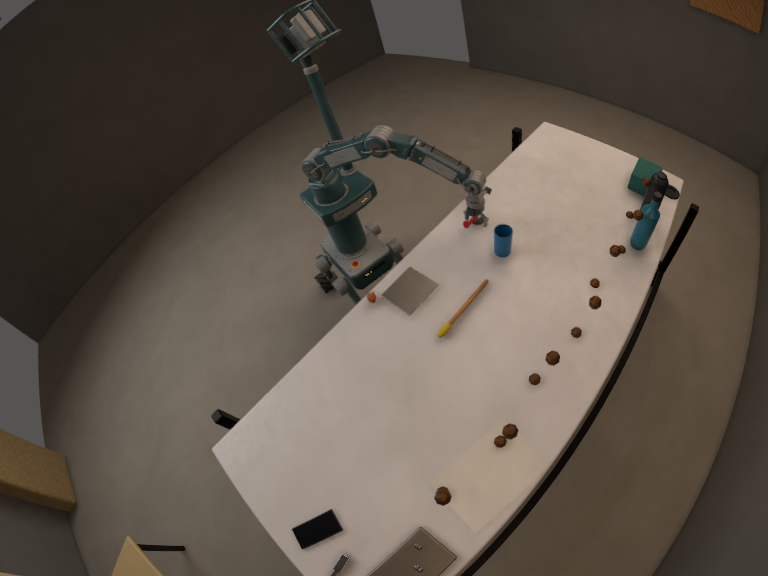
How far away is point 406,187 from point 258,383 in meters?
1.850

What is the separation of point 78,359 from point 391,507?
3.697 meters

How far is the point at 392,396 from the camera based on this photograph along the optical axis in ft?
3.397

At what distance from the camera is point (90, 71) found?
7.503 feet

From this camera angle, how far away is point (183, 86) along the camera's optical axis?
10.565 ft

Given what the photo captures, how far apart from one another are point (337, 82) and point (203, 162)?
89.99 inches

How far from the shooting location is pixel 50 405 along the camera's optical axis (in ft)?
7.776

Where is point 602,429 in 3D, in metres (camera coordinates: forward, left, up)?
(1.411, -1.097, -0.710)

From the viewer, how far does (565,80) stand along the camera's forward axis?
10.314ft

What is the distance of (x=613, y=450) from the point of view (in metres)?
1.334

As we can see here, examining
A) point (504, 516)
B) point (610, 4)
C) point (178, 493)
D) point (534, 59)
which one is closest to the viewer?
point (504, 516)

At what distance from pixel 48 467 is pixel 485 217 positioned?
369.0cm

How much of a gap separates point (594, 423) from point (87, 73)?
5.288 meters

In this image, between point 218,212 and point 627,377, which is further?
point 218,212

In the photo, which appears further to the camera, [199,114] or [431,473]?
[199,114]

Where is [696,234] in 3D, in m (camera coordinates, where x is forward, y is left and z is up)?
(1.832, -2.322, 0.397)

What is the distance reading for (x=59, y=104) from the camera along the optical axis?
220.3cm

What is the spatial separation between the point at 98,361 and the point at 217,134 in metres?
3.102

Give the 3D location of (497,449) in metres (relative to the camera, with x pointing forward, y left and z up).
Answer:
(0.867, -0.317, -0.451)

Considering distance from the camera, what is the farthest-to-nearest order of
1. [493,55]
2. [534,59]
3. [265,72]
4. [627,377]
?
[265,72], [493,55], [534,59], [627,377]

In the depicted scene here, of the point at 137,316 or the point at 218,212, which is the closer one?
the point at 137,316

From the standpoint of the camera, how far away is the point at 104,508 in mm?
1661

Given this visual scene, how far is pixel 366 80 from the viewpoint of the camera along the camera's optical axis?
14.273 ft
